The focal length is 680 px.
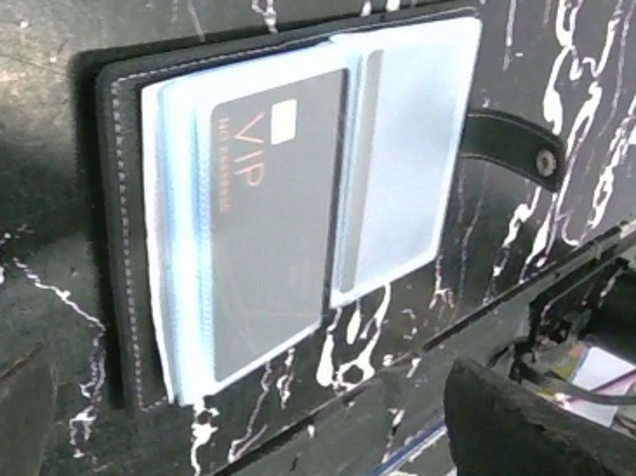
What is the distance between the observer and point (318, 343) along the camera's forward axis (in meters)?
0.264

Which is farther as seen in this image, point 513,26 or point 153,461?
point 513,26

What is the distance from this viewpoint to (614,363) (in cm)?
58.3

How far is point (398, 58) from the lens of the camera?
0.216 metres

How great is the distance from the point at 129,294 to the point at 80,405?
0.038 meters

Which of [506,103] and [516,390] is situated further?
[506,103]

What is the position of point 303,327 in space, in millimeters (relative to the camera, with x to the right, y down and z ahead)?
(-5, 30, 227)

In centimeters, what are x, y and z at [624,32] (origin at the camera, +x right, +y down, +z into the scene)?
(15.6, -10.5, 36.9)

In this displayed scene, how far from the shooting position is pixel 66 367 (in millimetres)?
175

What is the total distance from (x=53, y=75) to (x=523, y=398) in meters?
0.114

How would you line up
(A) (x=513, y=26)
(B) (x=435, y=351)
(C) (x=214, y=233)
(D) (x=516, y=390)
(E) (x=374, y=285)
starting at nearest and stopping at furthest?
1. (D) (x=516, y=390)
2. (C) (x=214, y=233)
3. (E) (x=374, y=285)
4. (A) (x=513, y=26)
5. (B) (x=435, y=351)

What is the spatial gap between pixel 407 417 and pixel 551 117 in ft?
0.547

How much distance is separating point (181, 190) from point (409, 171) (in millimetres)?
102

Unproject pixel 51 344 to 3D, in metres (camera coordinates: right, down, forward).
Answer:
(-0.069, 0.028, 0.169)

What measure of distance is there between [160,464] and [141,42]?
13.7cm

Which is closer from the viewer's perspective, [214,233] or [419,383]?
[214,233]

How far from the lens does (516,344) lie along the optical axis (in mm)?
440

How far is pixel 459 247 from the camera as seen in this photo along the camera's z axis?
324mm

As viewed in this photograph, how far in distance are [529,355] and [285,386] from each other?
237 millimetres

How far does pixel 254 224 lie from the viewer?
0.620 feet

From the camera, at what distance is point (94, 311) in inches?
6.90

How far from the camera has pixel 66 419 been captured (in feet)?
0.597

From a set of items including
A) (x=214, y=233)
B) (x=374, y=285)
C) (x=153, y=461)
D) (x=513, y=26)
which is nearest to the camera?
(x=214, y=233)
